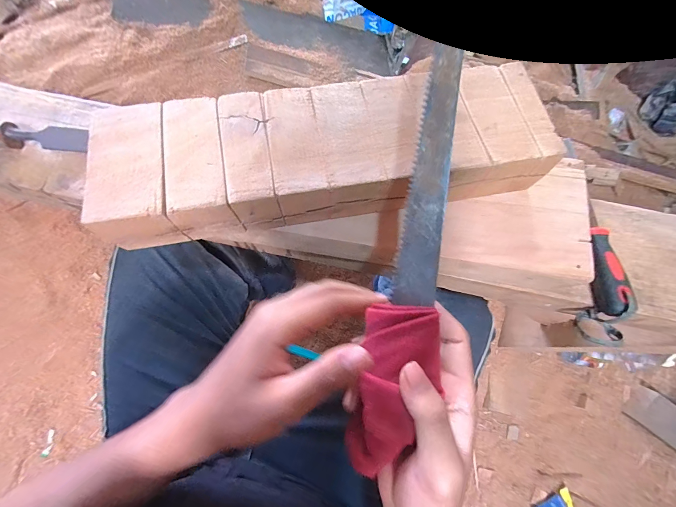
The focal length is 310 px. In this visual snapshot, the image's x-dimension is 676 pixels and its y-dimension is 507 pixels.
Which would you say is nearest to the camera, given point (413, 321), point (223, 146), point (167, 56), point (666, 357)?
point (413, 321)

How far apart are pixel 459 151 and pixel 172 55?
810 millimetres

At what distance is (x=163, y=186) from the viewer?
257 millimetres

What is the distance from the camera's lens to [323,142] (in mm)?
277

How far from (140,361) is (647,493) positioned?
1.507m

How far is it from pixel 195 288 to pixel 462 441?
0.405 meters

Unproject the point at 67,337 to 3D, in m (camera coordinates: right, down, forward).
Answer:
(-0.903, 0.280, 1.027)

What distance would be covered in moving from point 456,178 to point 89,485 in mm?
375

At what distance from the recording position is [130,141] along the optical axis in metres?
0.270

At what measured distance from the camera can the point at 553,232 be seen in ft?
1.057

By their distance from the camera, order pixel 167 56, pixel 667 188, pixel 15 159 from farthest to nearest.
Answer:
pixel 667 188, pixel 167 56, pixel 15 159

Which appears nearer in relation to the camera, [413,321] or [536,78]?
[413,321]

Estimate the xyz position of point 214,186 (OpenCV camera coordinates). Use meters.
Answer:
(-0.104, -0.056, 0.258)

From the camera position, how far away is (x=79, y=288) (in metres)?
1.025

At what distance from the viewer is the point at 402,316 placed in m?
0.201

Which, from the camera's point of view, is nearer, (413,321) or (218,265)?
(413,321)

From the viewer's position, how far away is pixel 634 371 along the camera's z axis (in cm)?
103.5

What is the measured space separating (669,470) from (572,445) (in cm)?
29.9

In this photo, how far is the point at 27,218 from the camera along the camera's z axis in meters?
0.930

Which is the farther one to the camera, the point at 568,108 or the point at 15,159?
the point at 568,108

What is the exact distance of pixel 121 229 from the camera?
0.259m

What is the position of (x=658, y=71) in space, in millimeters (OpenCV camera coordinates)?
(1309, -745, 1255)

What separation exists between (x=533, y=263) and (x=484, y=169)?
11.4 centimetres
